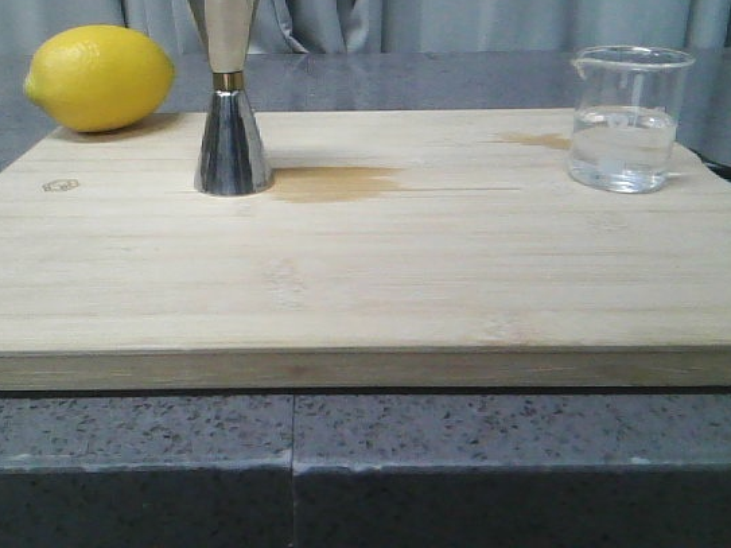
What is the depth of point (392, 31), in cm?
77.8
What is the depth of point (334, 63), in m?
0.761
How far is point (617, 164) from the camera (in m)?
0.305
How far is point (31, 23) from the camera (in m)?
0.767
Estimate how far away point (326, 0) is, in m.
0.722
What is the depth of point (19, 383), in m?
0.207
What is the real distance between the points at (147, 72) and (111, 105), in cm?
3.2
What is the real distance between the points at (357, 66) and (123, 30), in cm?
27.3
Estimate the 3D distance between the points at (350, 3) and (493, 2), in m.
0.160
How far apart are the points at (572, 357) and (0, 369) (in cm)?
17.6
